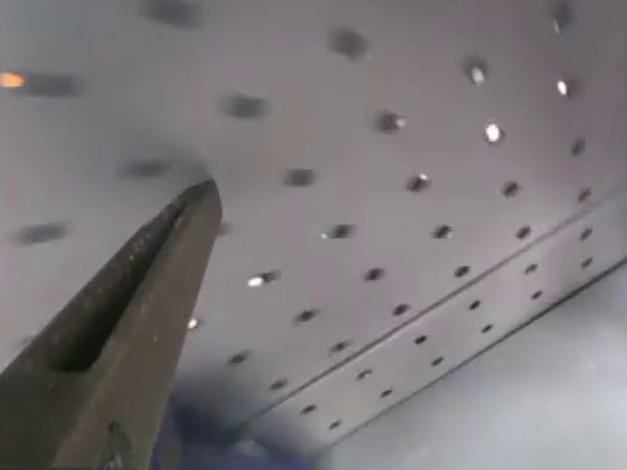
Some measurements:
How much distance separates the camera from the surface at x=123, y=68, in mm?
118 millimeters
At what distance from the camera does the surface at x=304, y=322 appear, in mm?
193 millimeters
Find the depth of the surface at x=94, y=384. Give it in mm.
81 millimeters
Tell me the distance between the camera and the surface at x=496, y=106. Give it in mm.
156 millimeters
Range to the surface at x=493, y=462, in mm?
222 millimeters
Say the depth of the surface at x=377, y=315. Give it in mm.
205 millimeters
